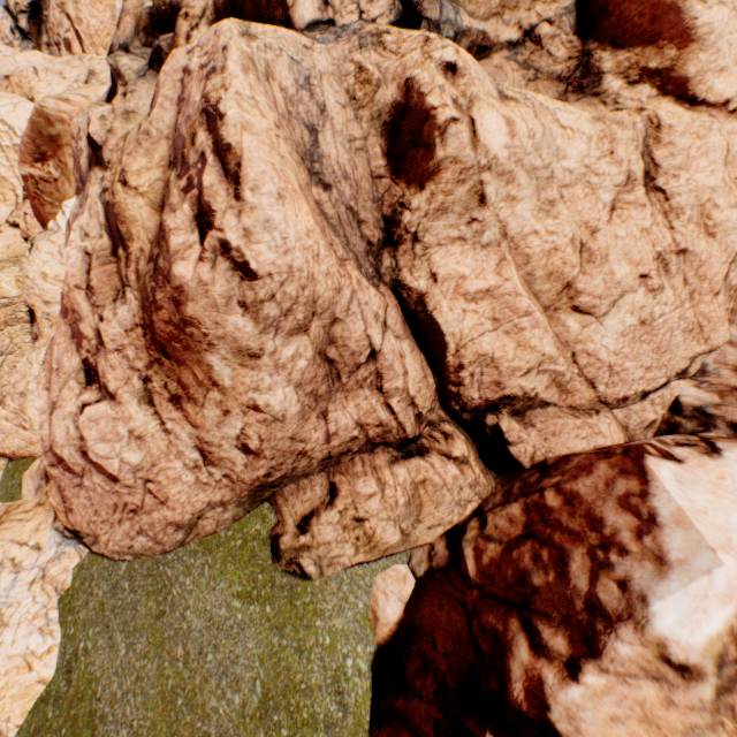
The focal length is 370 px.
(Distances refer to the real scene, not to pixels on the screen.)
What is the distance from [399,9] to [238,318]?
15.4 feet

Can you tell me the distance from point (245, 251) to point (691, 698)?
5.31 meters

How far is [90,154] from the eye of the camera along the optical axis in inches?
248

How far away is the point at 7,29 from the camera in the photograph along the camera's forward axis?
7450 cm

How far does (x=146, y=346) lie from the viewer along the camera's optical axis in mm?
4691

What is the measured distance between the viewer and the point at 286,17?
5090 mm

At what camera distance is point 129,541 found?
5.76 meters

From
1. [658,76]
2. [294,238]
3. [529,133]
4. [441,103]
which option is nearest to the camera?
[294,238]

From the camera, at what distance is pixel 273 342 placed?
4.19 metres

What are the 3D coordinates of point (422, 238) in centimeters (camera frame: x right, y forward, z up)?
(71, 492, 173)

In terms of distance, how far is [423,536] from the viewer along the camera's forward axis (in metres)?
5.11

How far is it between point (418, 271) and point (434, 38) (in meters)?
2.79

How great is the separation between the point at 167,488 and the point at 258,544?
1523 millimetres

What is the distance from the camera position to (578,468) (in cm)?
448

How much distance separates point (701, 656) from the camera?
284 centimetres

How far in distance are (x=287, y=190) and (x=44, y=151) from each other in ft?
30.5

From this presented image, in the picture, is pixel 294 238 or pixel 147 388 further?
pixel 147 388

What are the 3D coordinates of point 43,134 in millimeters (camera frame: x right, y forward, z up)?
(-7607, 8617, 5480)

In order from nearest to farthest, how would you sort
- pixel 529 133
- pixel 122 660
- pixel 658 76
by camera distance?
1. pixel 529 133
2. pixel 658 76
3. pixel 122 660

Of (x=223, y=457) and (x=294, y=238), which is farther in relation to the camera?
(x=223, y=457)

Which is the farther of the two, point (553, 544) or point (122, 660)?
point (122, 660)

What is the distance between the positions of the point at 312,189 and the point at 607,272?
403 centimetres

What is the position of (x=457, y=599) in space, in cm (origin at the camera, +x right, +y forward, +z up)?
(107, 443, -278)
